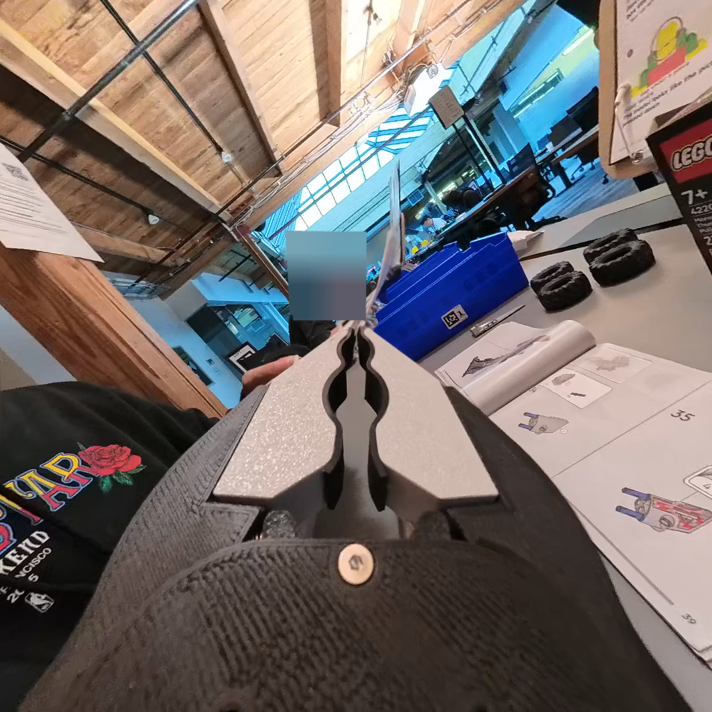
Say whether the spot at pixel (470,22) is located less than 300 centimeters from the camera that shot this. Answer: nope
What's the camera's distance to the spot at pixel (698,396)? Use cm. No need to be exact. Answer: Estimated at 18 centimeters.
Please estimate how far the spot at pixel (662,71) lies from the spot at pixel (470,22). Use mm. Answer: The distance is about 6126 millimeters.
